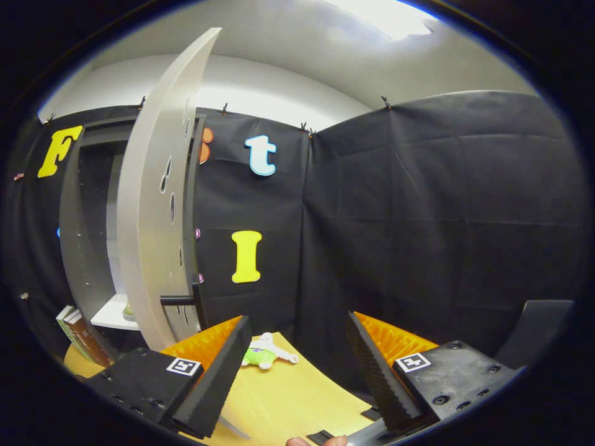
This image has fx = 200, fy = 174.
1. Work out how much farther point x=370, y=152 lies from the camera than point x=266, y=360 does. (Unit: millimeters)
311 millimetres
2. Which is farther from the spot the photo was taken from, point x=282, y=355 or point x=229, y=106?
point x=229, y=106
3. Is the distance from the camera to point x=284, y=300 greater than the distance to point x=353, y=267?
yes
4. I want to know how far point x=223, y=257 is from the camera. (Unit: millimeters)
1049 millimetres
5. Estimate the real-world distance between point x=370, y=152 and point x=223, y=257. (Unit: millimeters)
998 millimetres
